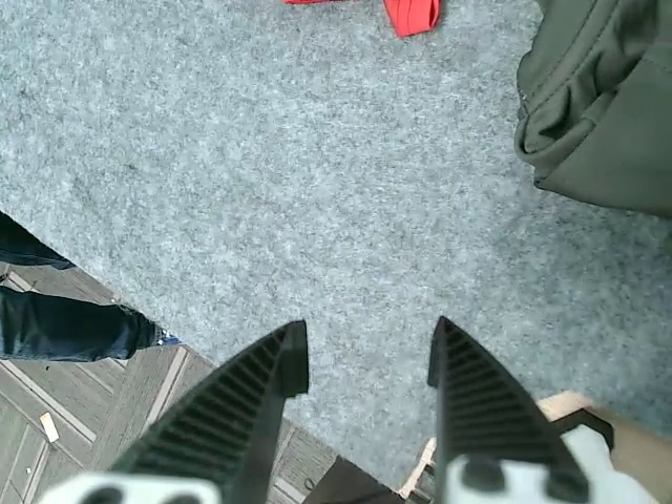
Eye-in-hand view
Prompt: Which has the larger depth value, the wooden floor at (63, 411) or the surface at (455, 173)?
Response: the wooden floor at (63, 411)

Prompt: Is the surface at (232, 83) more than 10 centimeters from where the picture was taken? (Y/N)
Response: Y

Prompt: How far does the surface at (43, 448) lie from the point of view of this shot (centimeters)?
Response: around 133.6 centimeters

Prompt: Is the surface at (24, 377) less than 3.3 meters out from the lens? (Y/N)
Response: Y

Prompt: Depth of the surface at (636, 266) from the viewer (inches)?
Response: around 7.9 inches

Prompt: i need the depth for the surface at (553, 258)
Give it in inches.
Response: around 8.4 inches

